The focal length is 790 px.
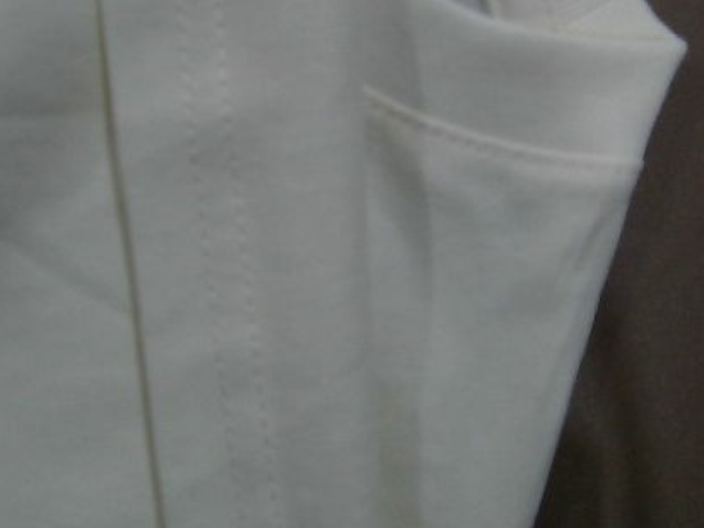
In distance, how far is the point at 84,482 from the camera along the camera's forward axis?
0.135 m

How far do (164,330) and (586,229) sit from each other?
77 mm

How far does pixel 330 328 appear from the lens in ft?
0.458

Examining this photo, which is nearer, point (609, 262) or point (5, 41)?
point (5, 41)

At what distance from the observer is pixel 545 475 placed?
5.92 inches

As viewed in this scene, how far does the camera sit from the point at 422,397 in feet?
0.472

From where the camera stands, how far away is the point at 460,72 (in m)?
0.138

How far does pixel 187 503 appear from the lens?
13.8cm

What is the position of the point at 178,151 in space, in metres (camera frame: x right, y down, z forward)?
(-0.029, -0.019, 0.132)

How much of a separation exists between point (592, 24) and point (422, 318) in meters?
0.060

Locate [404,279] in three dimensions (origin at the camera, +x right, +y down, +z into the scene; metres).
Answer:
(0.009, 0.003, 0.141)

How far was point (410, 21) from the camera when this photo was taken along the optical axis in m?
0.136

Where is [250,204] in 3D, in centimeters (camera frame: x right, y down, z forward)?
(-1.7, -1.0, 13.5)

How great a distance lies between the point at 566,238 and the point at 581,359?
0.075ft

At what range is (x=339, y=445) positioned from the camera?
142 mm

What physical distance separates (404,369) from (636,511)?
0.054 meters

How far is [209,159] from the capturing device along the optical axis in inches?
5.23

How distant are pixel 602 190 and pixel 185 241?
2.95 inches

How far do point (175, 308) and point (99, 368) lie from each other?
0.016 metres
